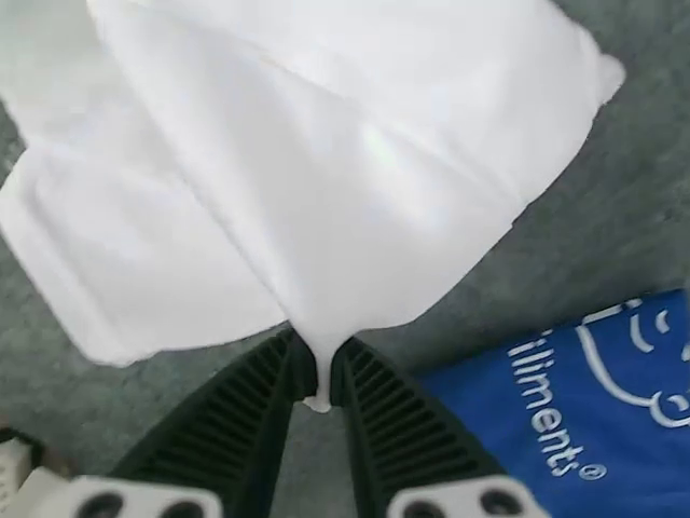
What's the camera depth reading for the spot at [82, 233]? No need to be exact. Tell me briefly.
Answer: 202 millimetres, roughly.
What's the camera depth reading for the spot at [449, 142]? No need to be exact. Tell me briefly.
Answer: Looks like 186 millimetres.
Work out how far the spot at [547, 215] is from the camera's viewpoint. No need to be exact. Tell me briefly.
Answer: About 220 millimetres.
Camera distance of the spot at [24, 245]? No need to be exact. Answer in a sentence.
Answer: Its depth is about 208 millimetres.
Is the spot at [229, 410] farther from the camera than the spot at [650, 288], or is it the other way around? Answer in a sentence.
Answer: The spot at [650, 288], it's more distant.
What distance separates the spot at [389, 387] from the camera? No need to be exact. Tell me briefly.
Answer: 107 millimetres, roughly.
Can you estimate how far the spot at [449, 142] is from the spot at [229, 410]? No need to be exact. Answer in a sentence.
Answer: It comes to 132 millimetres.
Measure the straight-line distance from the spot at [650, 288] to the spot at [547, 215]. No need to be exact. Tell me briefly.
Answer: Looks like 68 millimetres.
